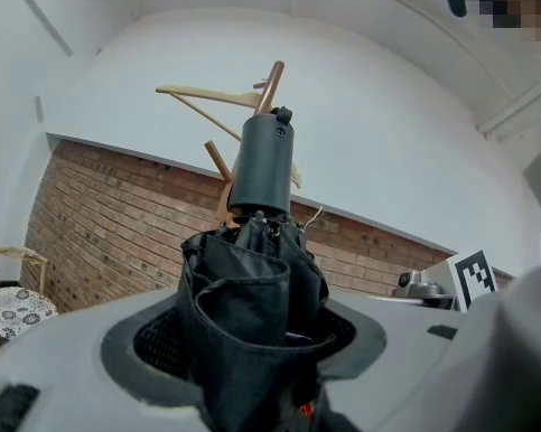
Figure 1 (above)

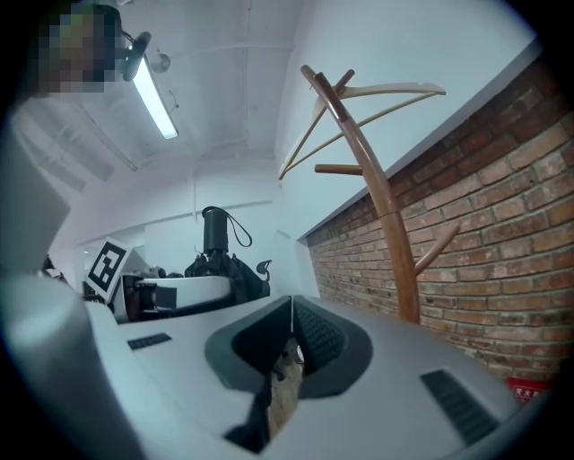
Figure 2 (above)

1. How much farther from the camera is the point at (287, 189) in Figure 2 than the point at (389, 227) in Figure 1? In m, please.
1.162 m
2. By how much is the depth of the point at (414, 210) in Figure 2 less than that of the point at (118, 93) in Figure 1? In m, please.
0.184 m
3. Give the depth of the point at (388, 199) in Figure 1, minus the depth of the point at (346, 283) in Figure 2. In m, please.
-0.361 m
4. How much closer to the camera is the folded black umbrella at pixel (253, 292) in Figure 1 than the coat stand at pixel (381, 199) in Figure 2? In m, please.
0.096 m
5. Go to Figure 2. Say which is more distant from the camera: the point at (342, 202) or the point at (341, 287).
the point at (341, 287)
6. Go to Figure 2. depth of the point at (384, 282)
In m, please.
0.676 m
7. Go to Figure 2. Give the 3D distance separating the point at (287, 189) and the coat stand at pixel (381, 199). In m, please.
1.788 m
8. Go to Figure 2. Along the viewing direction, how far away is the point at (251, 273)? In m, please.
0.177 m
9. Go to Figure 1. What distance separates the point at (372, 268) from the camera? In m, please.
0.811 m
